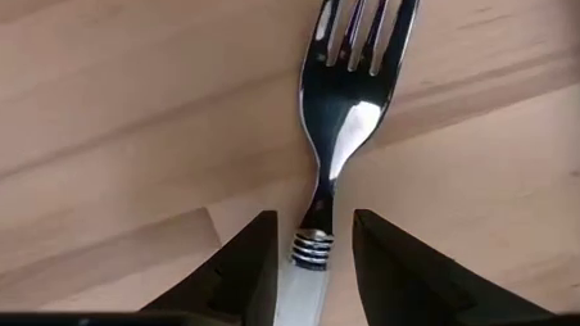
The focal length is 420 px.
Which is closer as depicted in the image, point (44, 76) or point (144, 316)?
point (144, 316)

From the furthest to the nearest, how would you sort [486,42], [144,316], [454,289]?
[486,42] > [454,289] > [144,316]

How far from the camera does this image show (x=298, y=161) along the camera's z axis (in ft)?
0.387

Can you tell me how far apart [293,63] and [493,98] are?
0.181 ft

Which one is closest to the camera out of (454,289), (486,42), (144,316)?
(144,316)

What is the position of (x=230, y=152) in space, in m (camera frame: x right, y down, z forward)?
(-0.017, -0.003, 0.118)

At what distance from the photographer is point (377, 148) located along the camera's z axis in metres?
0.117

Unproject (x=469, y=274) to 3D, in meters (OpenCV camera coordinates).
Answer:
(0.031, 0.019, 0.073)

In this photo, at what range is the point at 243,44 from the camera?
4.38 inches

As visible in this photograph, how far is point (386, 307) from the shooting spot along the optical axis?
0.084 m

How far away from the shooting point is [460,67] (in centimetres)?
11.2

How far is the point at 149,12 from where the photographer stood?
11.0cm

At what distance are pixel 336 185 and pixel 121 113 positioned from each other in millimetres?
64

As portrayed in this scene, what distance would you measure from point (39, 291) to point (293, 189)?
0.086 m

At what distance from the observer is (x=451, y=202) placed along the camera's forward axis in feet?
0.392

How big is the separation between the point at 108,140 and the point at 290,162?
0.172ft

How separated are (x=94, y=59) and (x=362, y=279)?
0.091m

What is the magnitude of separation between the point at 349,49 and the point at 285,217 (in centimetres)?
5.0

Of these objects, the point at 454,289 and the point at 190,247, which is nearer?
the point at 454,289

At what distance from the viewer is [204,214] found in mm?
122

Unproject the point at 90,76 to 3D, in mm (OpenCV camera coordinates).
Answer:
(-56, -24, 114)

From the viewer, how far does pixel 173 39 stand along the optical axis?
0.365 ft
